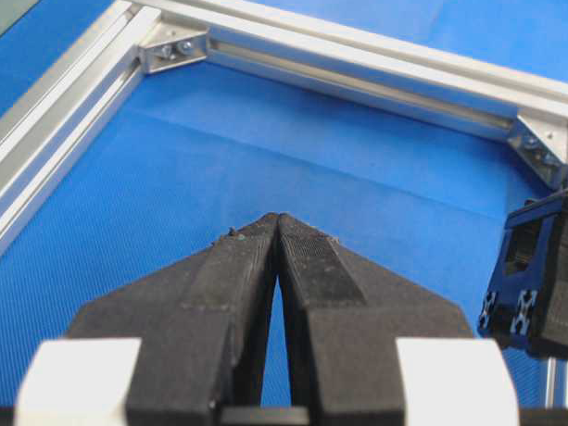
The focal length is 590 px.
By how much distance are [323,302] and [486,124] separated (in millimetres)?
264

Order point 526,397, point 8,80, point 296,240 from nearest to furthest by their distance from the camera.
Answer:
1. point 296,240
2. point 526,397
3. point 8,80

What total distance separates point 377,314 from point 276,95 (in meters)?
0.275

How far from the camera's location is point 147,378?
0.208 feet

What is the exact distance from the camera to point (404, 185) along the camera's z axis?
0.304m

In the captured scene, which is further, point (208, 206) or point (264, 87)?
point (264, 87)

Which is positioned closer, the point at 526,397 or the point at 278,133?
the point at 526,397

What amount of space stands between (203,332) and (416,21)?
14.83 inches

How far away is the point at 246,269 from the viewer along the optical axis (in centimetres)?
9.9

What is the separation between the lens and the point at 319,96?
0.339 meters

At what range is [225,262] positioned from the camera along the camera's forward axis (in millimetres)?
103

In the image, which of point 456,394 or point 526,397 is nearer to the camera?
point 456,394

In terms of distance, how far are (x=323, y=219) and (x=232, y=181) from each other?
0.164 feet

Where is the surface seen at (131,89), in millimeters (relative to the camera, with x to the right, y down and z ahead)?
(-85, -68, 324)

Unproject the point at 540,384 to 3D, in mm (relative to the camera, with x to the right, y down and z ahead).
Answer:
(105, 70, 244)

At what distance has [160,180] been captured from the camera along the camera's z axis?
29.2 cm

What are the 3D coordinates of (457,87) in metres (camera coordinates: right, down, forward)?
(0.089, -0.064, 0.303)

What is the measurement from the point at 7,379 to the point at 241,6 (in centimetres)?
21.6

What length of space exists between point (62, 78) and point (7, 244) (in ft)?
0.285

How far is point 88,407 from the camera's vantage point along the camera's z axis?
60 millimetres

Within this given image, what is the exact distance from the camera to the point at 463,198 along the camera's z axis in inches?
11.87

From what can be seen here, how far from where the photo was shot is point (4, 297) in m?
0.245

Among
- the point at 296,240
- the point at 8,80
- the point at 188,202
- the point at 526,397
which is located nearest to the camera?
the point at 296,240
